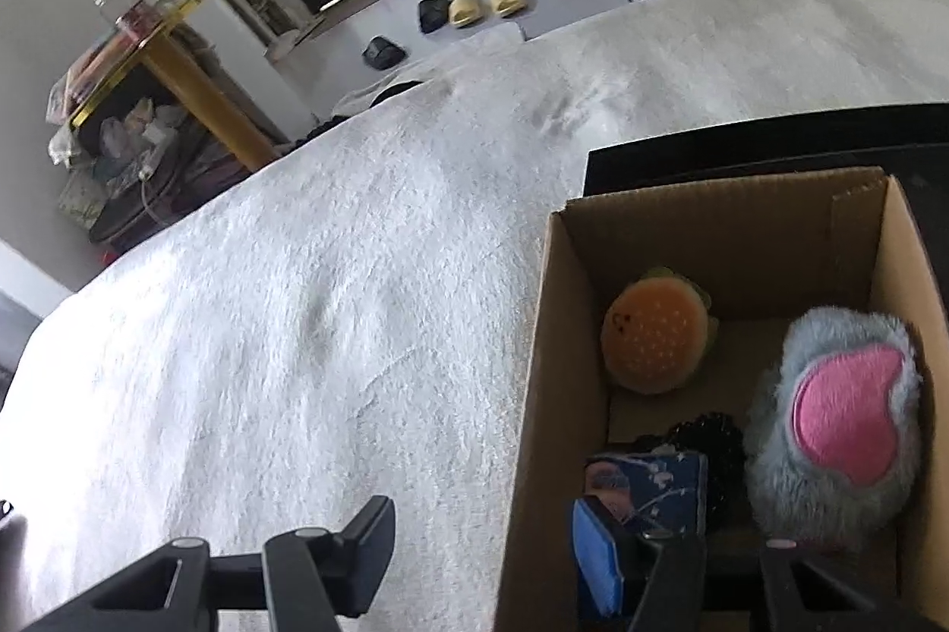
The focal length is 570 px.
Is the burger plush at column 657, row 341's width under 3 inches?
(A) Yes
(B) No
A
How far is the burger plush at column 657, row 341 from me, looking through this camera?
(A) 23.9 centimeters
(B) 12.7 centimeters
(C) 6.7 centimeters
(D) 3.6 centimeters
A
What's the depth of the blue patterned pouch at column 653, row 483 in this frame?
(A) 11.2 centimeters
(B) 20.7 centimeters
B
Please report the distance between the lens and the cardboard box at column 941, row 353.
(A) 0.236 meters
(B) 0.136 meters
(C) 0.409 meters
B
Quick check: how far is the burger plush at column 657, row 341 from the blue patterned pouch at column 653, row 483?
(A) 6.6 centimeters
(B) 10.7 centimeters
A
